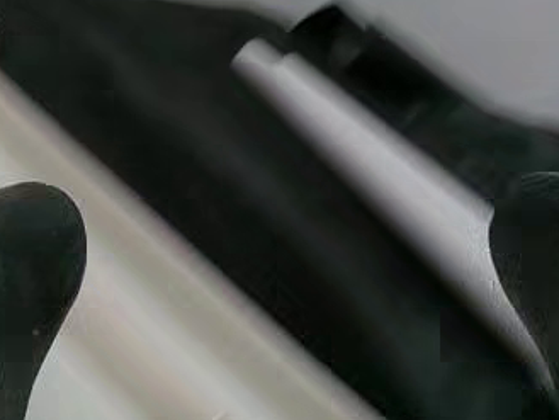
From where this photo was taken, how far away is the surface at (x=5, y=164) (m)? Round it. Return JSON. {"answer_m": 0.33}
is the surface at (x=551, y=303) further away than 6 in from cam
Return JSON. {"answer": false}
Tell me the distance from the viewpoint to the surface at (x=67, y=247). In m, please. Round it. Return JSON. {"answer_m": 0.09}
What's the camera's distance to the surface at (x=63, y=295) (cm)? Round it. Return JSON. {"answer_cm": 9}
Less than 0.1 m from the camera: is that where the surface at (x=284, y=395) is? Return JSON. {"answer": false}
